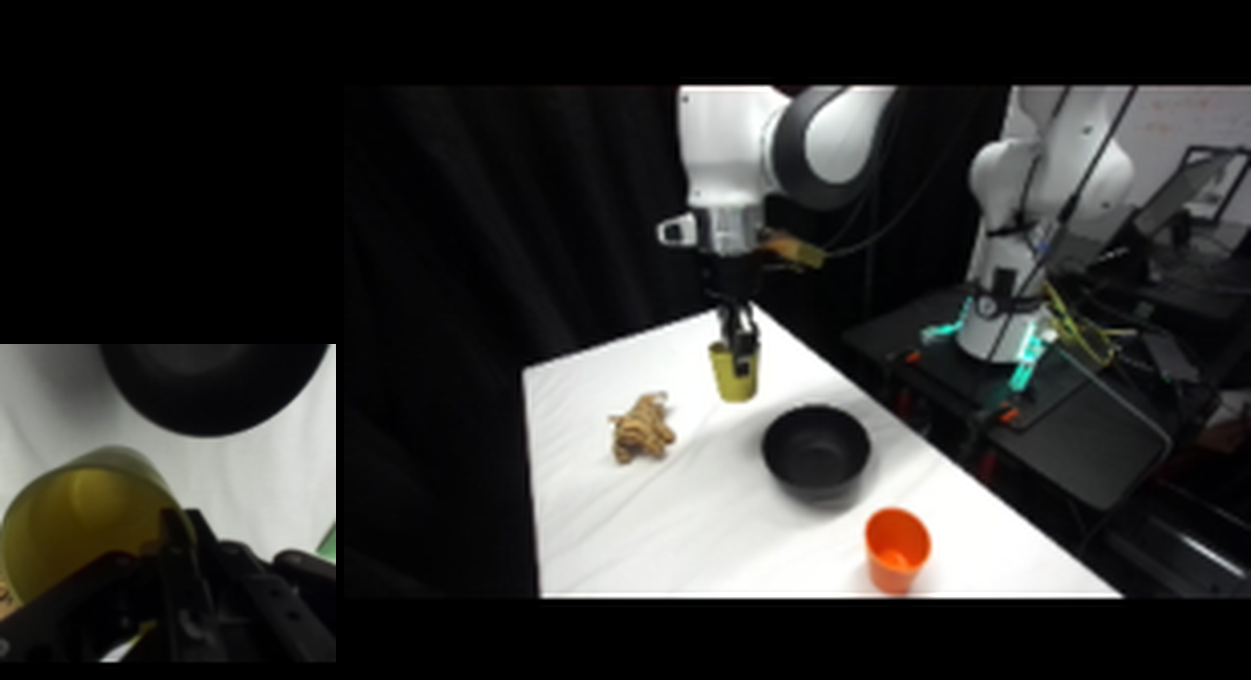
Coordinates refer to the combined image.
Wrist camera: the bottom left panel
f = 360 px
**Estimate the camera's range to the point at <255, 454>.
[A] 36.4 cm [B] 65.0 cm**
[A] 36.4 cm

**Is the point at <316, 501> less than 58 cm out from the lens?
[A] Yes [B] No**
[A] Yes

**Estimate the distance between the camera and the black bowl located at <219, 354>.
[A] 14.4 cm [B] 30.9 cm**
[B] 30.9 cm

